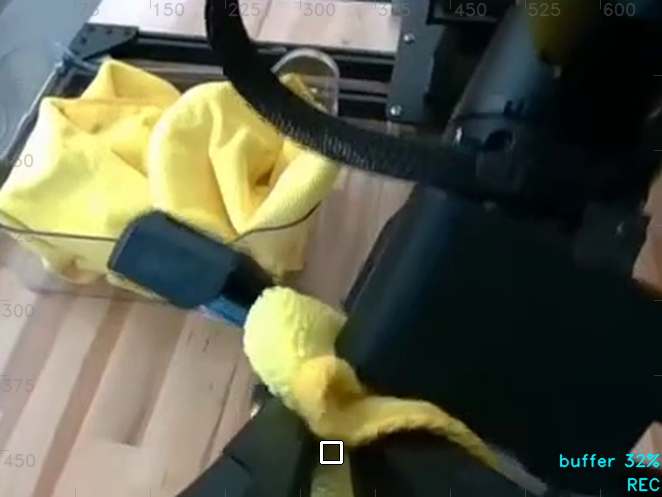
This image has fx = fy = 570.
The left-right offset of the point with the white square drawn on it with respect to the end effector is 2 mm left.
